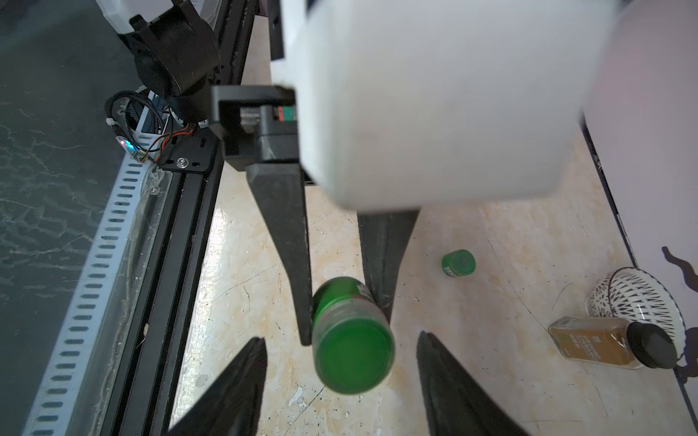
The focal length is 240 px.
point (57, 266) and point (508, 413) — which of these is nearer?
point (57, 266)

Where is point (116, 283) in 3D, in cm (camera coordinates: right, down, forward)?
(-27.2, 8.4, 29.8)

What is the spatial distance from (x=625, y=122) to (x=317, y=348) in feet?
2.403

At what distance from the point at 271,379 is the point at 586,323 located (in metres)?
0.412

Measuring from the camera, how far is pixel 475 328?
0.347 metres

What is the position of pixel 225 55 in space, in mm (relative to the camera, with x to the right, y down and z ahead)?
(-208, -260, 442)

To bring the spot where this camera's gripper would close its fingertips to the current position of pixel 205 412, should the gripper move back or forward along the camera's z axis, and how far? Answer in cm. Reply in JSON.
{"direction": "back", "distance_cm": 3.3}

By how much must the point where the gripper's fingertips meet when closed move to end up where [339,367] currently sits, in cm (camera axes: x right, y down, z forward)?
(-0.1, 0.7, 0.1)

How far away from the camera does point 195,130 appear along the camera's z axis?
1.211 feet

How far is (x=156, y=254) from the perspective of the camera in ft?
1.043

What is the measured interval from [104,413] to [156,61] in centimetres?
35.3

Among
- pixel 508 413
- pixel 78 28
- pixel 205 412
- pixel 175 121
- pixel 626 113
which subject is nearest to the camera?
pixel 205 412

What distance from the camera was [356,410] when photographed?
0.958 feet

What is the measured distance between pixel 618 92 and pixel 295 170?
2.456 ft

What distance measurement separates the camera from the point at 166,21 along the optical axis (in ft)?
0.847

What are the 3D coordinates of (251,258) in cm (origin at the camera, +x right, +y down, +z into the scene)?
(-12.2, 6.2, 33.3)

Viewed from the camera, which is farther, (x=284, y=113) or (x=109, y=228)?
(x=109, y=228)

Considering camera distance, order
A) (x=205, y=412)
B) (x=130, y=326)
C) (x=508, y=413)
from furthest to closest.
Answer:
(x=508, y=413) > (x=130, y=326) > (x=205, y=412)

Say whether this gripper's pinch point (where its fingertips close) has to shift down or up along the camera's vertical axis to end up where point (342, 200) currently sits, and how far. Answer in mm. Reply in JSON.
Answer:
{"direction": "up", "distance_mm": 52}

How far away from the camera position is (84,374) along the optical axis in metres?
0.265

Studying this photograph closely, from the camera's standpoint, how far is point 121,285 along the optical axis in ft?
0.975

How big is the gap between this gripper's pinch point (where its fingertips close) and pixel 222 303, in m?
0.269

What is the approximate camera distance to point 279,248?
0.316 ft

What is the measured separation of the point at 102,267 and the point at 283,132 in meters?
0.357

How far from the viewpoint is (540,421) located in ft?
1.048

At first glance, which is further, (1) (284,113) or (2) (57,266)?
(2) (57,266)

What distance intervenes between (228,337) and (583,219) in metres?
0.614
